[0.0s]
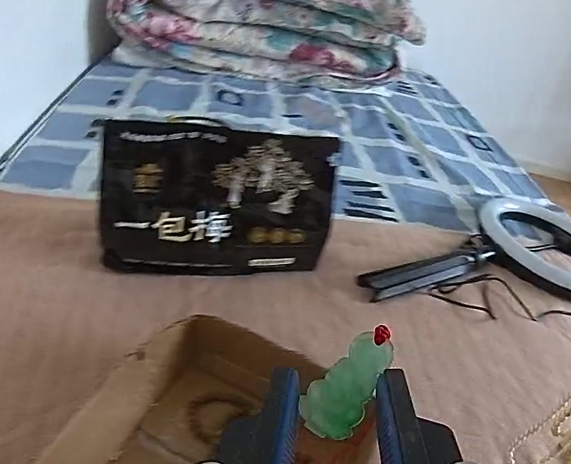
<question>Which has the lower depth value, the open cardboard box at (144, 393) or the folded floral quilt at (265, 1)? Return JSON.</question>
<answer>{"result": "open cardboard box"}</answer>
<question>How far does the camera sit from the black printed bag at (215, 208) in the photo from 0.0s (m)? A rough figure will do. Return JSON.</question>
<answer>{"result_m": 0.47}</answer>
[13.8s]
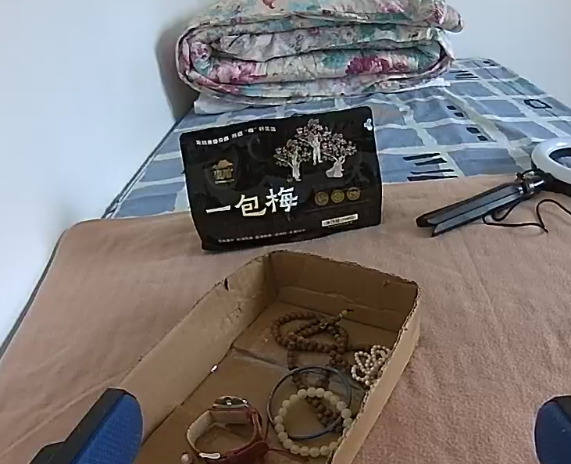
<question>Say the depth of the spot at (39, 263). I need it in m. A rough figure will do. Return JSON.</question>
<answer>{"result_m": 0.62}</answer>
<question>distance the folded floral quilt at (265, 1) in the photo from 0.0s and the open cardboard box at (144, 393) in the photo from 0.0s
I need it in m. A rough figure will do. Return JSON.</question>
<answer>{"result_m": 0.93}</answer>
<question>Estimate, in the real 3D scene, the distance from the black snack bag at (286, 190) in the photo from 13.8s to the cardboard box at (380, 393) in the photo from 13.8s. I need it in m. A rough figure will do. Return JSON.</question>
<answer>{"result_m": 0.31}</answer>
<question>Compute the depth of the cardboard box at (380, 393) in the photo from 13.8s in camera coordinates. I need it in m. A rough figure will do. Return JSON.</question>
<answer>{"result_m": 0.33}</answer>
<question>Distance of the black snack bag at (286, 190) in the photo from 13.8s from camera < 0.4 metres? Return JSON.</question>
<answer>{"result": false}</answer>
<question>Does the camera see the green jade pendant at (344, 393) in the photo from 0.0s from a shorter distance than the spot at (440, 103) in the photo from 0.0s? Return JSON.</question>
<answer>{"result": true}</answer>
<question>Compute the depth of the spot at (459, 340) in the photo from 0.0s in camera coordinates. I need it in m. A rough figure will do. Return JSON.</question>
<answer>{"result_m": 0.48}</answer>
